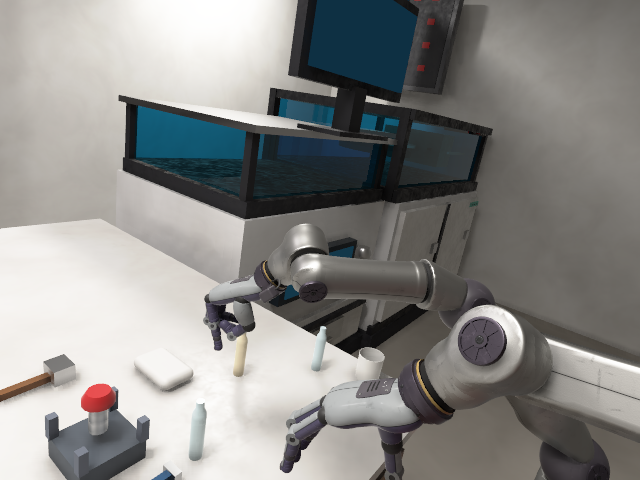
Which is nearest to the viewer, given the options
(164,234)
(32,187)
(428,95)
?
(164,234)

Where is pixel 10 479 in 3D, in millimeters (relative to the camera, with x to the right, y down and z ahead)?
(-530, 410, 715)

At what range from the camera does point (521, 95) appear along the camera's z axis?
3.785 m

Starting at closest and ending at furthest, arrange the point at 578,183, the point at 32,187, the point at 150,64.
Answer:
the point at 32,187 → the point at 150,64 → the point at 578,183

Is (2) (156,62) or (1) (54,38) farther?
(2) (156,62)

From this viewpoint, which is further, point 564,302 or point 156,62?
point 564,302

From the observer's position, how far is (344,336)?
8.890 feet

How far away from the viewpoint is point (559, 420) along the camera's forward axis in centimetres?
71.6

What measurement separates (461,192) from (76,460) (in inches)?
134.90

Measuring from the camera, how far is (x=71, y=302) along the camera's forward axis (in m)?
1.286

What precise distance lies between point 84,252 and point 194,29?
2.425 m

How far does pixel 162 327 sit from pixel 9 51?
228.6cm

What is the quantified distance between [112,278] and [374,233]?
1611 mm

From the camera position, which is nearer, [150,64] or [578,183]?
[150,64]

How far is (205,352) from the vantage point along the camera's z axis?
3.788 ft

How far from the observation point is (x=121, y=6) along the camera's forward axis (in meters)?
2.868

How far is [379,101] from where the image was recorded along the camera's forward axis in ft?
15.158

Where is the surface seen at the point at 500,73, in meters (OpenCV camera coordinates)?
(1.667, -1.538, 3.861)

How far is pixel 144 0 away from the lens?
297.5cm

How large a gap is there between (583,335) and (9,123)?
15.466 feet

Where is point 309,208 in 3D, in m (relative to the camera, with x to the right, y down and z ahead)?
(-0.051, -0.154, 2.049)

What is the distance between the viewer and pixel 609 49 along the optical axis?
11.039ft

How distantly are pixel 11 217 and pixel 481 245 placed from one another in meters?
3.918
